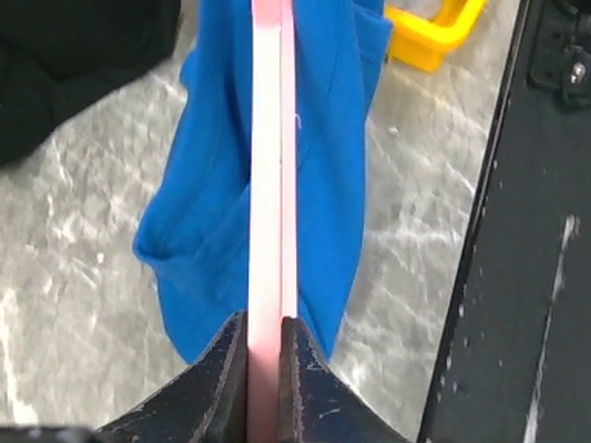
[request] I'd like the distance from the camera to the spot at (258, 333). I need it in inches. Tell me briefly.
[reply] The estimated depth of the spot at (258, 333) from the camera is 5 inches.
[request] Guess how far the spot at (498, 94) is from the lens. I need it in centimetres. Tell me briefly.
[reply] The camera is separated from the spot at (498, 94) by 49 centimetres.
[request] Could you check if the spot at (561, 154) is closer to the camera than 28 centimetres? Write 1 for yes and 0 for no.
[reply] 0
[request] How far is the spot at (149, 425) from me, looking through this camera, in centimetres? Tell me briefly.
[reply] The spot at (149, 425) sits 8 centimetres from the camera.
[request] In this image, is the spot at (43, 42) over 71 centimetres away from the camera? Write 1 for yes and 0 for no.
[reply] 0
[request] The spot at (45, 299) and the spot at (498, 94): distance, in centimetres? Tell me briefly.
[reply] Measured point to point, the spot at (45, 299) and the spot at (498, 94) are 39 centimetres apart.
